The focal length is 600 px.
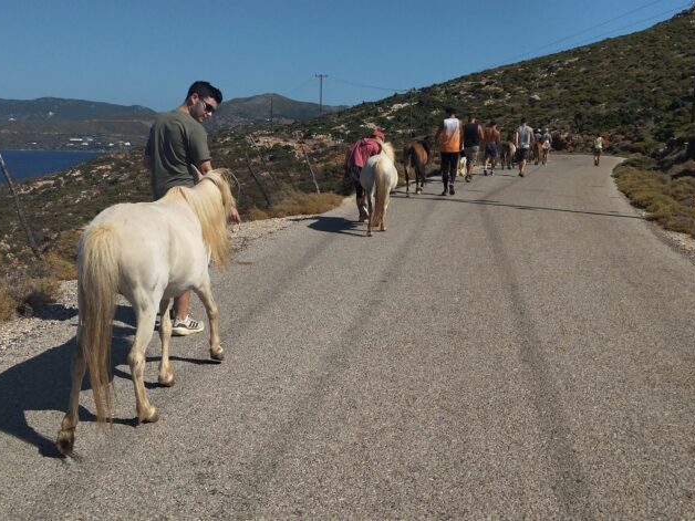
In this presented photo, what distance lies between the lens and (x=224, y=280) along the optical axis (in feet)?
25.8

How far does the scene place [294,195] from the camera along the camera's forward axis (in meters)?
17.1

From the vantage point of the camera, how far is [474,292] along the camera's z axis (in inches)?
292

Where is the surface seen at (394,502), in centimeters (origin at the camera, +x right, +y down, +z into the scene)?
(25, 129, 322)

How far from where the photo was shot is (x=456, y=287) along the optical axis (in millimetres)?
7635

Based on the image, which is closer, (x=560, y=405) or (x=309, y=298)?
(x=560, y=405)

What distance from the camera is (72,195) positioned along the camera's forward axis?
3698cm

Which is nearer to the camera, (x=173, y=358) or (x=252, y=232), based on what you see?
(x=173, y=358)

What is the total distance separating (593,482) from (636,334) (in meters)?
2.95

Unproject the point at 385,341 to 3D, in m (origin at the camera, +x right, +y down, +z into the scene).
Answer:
(0.35, 0.76, 5.68)

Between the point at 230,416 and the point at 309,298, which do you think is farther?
the point at 309,298

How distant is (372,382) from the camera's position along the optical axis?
4756 millimetres

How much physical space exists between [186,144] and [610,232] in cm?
896

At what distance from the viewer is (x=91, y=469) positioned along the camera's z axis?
11.3ft

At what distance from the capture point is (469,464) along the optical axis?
3624 mm

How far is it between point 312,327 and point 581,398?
256 cm

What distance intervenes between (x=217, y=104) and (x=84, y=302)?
2668 millimetres

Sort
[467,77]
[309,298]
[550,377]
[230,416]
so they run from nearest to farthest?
[230,416]
[550,377]
[309,298]
[467,77]

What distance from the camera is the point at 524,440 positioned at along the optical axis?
3910mm

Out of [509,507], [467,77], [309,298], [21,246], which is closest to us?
[509,507]

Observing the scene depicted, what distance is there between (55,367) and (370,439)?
271 centimetres

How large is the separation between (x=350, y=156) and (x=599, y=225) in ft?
17.1

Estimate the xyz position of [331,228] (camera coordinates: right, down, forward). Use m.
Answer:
(-0.32, -0.63, 11.75)
